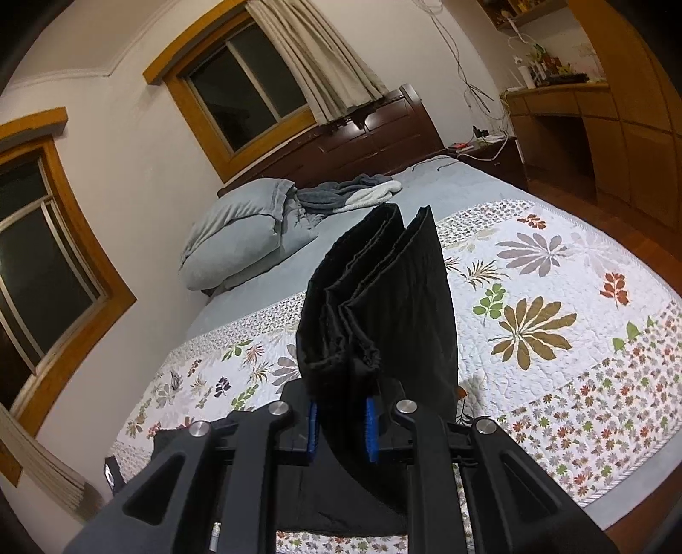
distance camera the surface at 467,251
I'd say 0.58 metres.
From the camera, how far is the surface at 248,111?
The surface at 248,111 sits about 1.80 metres away.
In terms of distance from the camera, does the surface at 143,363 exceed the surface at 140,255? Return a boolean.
False
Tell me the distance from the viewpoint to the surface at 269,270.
About 1.37 metres.
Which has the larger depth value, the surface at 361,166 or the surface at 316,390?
I think the surface at 361,166.
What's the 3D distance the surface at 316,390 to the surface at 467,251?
Around 0.61 metres, point to point.
